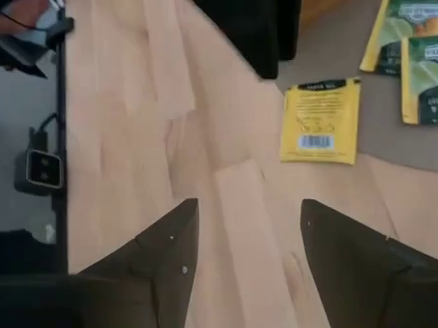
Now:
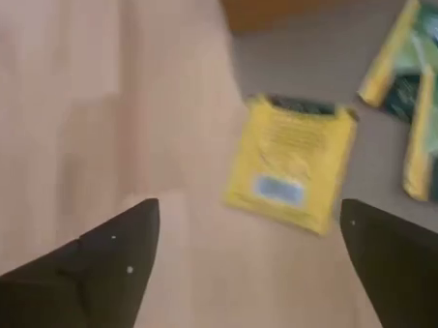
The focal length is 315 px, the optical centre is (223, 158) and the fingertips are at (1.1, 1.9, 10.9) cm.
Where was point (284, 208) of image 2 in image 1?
[323, 153]
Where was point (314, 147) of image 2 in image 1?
[335, 109]
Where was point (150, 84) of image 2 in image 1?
[216, 97]
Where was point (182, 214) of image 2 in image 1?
[255, 174]
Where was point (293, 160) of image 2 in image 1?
[322, 120]
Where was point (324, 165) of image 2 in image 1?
[345, 119]
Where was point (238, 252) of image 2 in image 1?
[297, 189]
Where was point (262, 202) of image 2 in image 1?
[307, 153]
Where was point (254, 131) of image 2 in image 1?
[292, 109]
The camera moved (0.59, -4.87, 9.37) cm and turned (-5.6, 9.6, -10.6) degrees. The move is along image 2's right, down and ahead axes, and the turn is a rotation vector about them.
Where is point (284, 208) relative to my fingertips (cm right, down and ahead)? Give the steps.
Match in image 1: (323, 153)
Lens distortion: small
Without the rotation = (323, 153) rotated by (5.6, -9.6, 10.6) degrees = (270, 136)
Disparity in y = 136 − 208 = -72 px
Pixels from centre = 136 − 158 = -22 px
Depth = (focal length × move down − pixels from centre × move ahead) ÷ disparity = (315 × (-4.87) − (-22) × 9.37) ÷ (-72) = (-1534.05 − (-206.14)) ÷ (-72) = -1327.91 ÷ (-72) = 18.4 cm
Right of the camera = (x − centre x) × depth ÷ focal length = (284 − 223) × 18.4 ÷ 315 = 3.6 cm
Down from the camera = (y − centre y) × depth ÷ focal length = (208 − 158) × 18.4 ÷ 315 = 2.9 cm
From the fingertips = (right, down, depth) − fingertips = (3.6, 2.9, 18.4) − (1.1, 1.9, 10.9) = (2.5, 1.0, 7.5) cm
Between the fingers? no
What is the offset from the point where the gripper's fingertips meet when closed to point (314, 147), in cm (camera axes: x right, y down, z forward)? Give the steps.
Match in image 1: (335, 109)
Lens distortion: small
Without the rotation = (335, 109) rotated by (5.6, -9.6, 10.6) degrees = (290, 96)
Disparity in y = 96 − 147 = -51 px
Pixels from centre = 96 − 158 = -62 px
Depth = (focal length × move down − pixels from centre × move ahead) ÷ disparity = (315 × (-4.87) − (-62) × 9.37) ÷ (-51) = (-1534.05 − (-580.94)) ÷ (-51) = -953.11 ÷ (-51) = 18.7 cm
Right of the camera = (x − centre x) × depth ÷ focal length = (314 − 223) × 18.7 ÷ 315 = 5.4 cm
Down from the camera = (y − centre y) × depth ÷ focal length = (147 − 158) × 18.7 ÷ 315 = -0.7 cm
From the fingertips = (right, down, depth) − fingertips = (5.4, -0.7, 18.7) − (1.1, 1.9, 10.9) = (4.3, -2.6, 7.8) cm
Between the fingers? no
